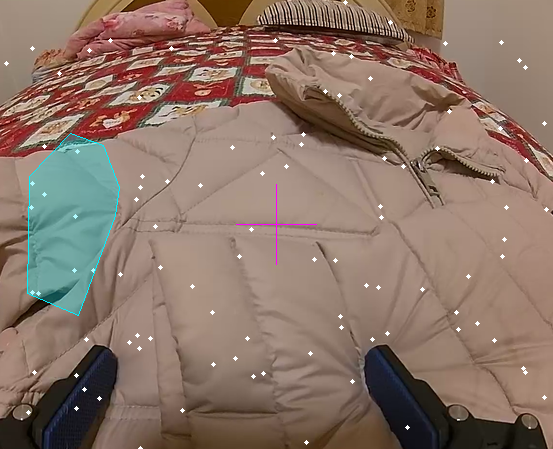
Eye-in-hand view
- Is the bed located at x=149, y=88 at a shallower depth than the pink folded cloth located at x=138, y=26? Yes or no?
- yes
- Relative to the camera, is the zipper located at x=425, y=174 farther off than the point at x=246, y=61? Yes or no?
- no
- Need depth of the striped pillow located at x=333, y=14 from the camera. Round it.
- 97 cm
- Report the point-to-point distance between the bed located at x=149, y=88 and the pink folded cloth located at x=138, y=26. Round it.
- 80 cm
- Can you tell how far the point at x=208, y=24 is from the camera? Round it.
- 125 cm
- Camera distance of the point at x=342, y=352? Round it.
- 9 cm
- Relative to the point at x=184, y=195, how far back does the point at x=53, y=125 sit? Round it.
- 16 cm
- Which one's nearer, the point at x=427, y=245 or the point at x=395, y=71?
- the point at x=427, y=245
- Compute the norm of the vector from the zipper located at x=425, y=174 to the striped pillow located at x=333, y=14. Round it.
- 112 cm
